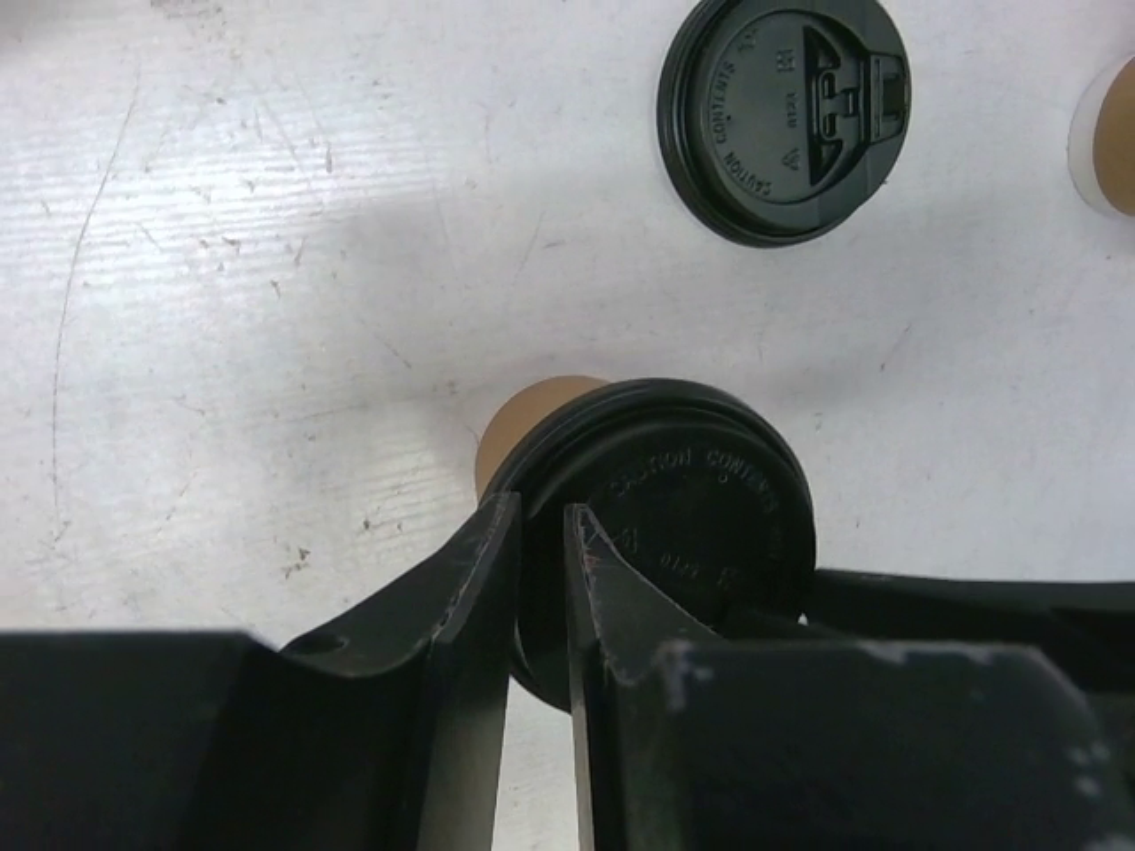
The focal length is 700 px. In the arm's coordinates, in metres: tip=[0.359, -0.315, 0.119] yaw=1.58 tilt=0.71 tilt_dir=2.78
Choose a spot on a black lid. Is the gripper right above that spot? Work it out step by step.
Black lid: at (782, 93)
Where the gripper would land: (536, 509)
Error right in the image ≈ 0.103 m
Error up in the image ≈ 0.108 m
Image right, in the arm's axes = (cos(yaw), sin(yaw)) = (cos(1.58), sin(1.58)) = (-0.009, 1.000)
Image up, in the arm's axes = (-sin(yaw), cos(yaw)) = (-1.000, -0.009)
Move = error right · image right + error up · image up = 0.103 · (-0.009, 1.000) + 0.108 · (-1.000, -0.009) = (-0.109, 0.102) m
Target = tip + move = (0.359, -0.315) + (-0.109, 0.102) = (0.250, -0.213) m
Distance to move = √((-0.109)² + 0.102²) = 0.149 m
Lined up (within 0.02 m)? 0.149 ≥ 0.02, so no
